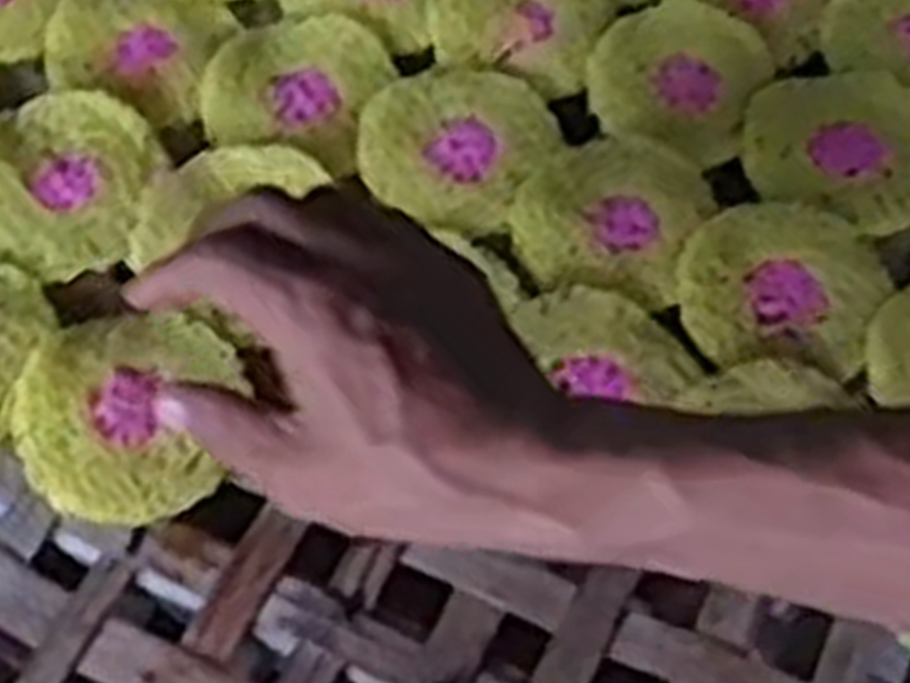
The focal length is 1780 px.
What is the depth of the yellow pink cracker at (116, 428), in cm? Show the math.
Endpoints: (16, 388), (248, 388)
True span: about 8.0 cm
Span in pixels = 248 - 16 = 232 px
Distance from the camera = focal length * true span / span in pixels = 1780 * 8.0 / 232 = 61.4 cm
